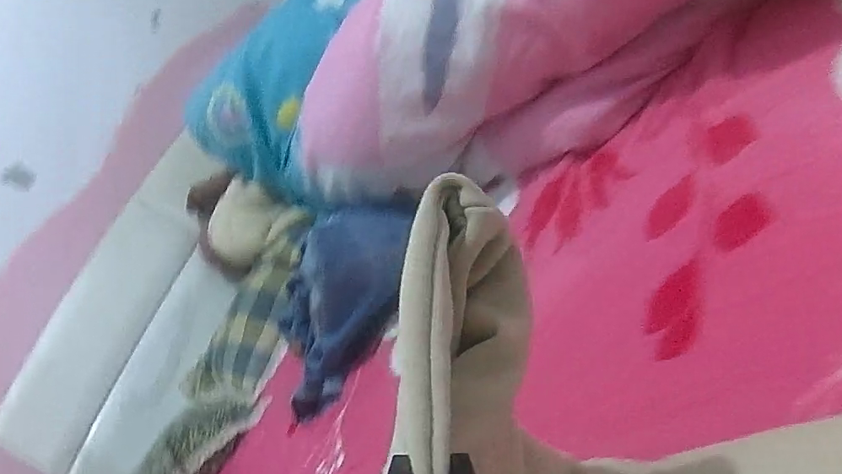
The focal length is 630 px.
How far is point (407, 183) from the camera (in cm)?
72.9
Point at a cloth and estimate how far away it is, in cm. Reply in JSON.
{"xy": [346, 284], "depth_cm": 71.0}
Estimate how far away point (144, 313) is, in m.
1.262
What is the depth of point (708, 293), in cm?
35.6
